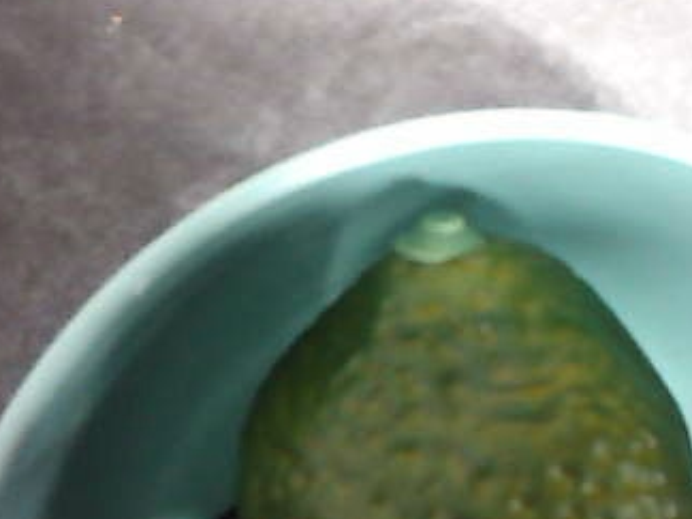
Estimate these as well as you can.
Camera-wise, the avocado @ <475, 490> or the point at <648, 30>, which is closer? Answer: The avocado @ <475, 490>.
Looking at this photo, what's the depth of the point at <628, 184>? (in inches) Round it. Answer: 4 in.
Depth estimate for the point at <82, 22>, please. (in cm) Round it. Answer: 15 cm.
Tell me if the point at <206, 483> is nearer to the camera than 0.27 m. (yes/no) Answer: Yes.
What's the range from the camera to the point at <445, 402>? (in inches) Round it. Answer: 4 in.
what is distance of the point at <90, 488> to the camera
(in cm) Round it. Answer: 11 cm.
